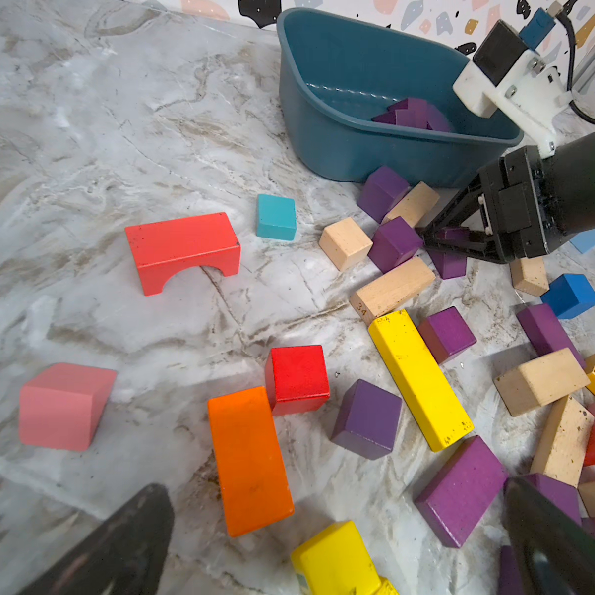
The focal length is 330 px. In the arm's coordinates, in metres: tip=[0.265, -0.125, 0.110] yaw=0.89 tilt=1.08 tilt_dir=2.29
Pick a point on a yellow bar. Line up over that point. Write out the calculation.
Yellow bar: at (428, 393)
Going straight down, the gripper lands at: (293, 511)
Gap right in the image ≈ 0.085 m
Gap up in the image ≈ 0.064 m
Image right, in the arm's axes = (cos(yaw), sin(yaw)) = (cos(0.89), sin(0.89)) = (0.629, 0.777)
Image up, in the arm's axes = (-sin(yaw), cos(yaw)) = (-0.777, 0.629)
Move = gap right × image right + gap up × image up = 0.085 × (0.629, 0.777) + 0.064 × (-0.777, 0.629) = (0.004, 0.106) m
Goal = tip + move = (0.265, -0.125) + (0.004, 0.106) = (0.269, -0.019) m
Distance to move = √(0.004² + 0.106²) = 0.106 m
Lined up before moving (within 0.02 m)? 0.106 ≥ 0.02, so no
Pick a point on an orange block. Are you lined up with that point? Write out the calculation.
Orange block: at (253, 480)
Going straight down, the gripper lands at: (293, 511)
Gap right in the image ≈ -0.019 m
Gap up in the image ≈ 0.011 m
Image right, in the arm's axes = (cos(yaw), sin(yaw)) = (cos(0.89), sin(0.89)) = (0.629, 0.777)
Image up, in the arm's axes = (-sin(yaw), cos(yaw)) = (-0.777, 0.629)
Move = gap right × image right + gap up × image up = -0.019 × (0.629, 0.777) + 0.011 × (-0.777, 0.629) = (-0.020, -0.008) m
Goal = tip + move = (0.265, -0.125) + (-0.020, -0.008) = (0.245, -0.133) m
Distance to move = √((-0.020)² + (-0.008)²) = 0.022 m
Lined up (within 0.02 m)? 0.022 ≥ 0.02, so no
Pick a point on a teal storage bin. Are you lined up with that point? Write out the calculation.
Teal storage bin: at (355, 67)
Going straight down, the gripper lands at: (293, 511)
Gap right in the image ≈ 0.032 m
Gap up in the image ≈ 0.378 m
Image right, in the arm's axes = (cos(yaw), sin(yaw)) = (cos(0.89), sin(0.89)) = (0.629, 0.777)
Image up, in the arm's axes = (-sin(yaw), cos(yaw)) = (-0.777, 0.629)
Move = gap right × image right + gap up × image up = 0.032 × (0.629, 0.777) + 0.378 × (-0.777, 0.629) = (-0.274, 0.263) m
Goal = tip + move = (0.265, -0.125) + (-0.274, 0.263) = (-0.009, 0.138) m
Distance to move = √((-0.274)² + 0.263²) = 0.380 m
Lined up (within 0.02 m)? 0.380 ≥ 0.02, so no
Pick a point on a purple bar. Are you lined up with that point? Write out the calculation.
Purple bar: at (454, 501)
Going straight down, the gripper lands at: (293, 511)
Gap right in the image ≈ 0.095 m
Gap up in the image ≈ 0.008 m
Image right, in the arm's axes = (cos(yaw), sin(yaw)) = (cos(0.89), sin(0.89)) = (0.629, 0.777)
Image up, in the arm's axes = (-sin(yaw), cos(yaw)) = (-0.777, 0.629)
Move = gap right × image right + gap up × image up = 0.095 × (0.629, 0.777) + 0.008 × (-0.777, 0.629) = (0.054, 0.079) m
Goal = tip + move = (0.265, -0.125) + (0.054, 0.079) = (0.319, -0.046) m
Distance to move = √(0.054² + 0.079²) = 0.096 m
Lined up (within 0.02 m)? 0.096 ≥ 0.02, so no
